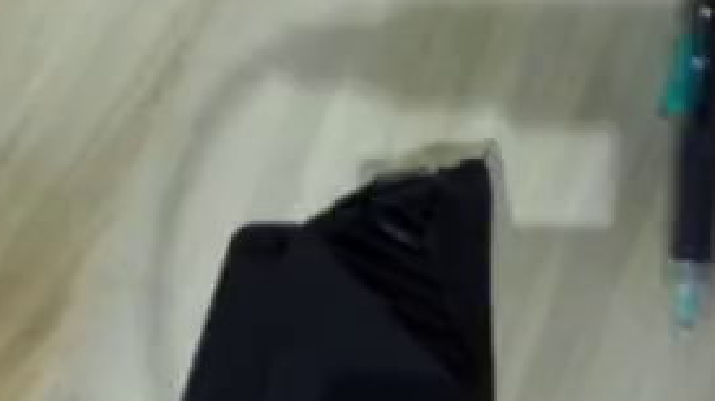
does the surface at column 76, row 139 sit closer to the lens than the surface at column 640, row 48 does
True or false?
False

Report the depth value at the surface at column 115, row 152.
Approximately 28.5 cm

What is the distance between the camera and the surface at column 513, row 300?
Approximately 25.5 cm

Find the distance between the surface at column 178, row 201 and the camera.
Approximately 28.0 cm

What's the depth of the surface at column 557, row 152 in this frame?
Approximately 25.1 cm

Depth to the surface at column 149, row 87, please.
Approximately 28.1 cm

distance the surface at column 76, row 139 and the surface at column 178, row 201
Approximately 3.6 cm

